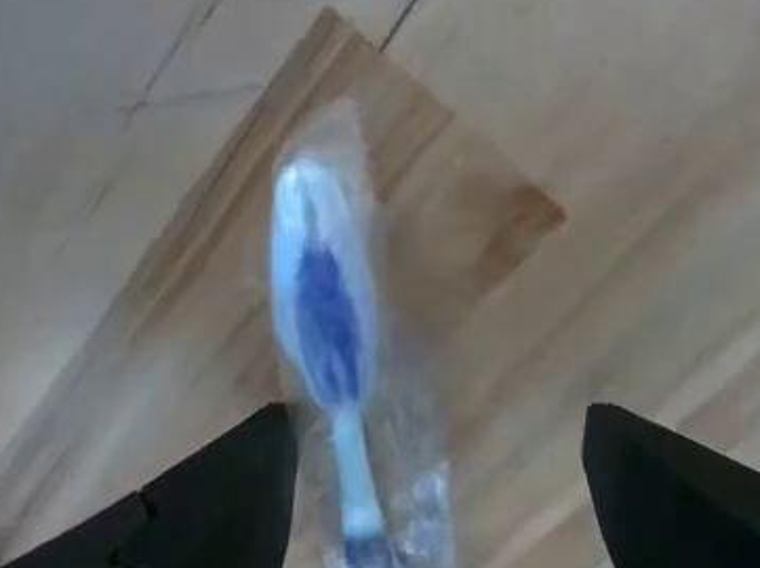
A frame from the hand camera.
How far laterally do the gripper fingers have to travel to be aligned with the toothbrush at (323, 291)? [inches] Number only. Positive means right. -0.7
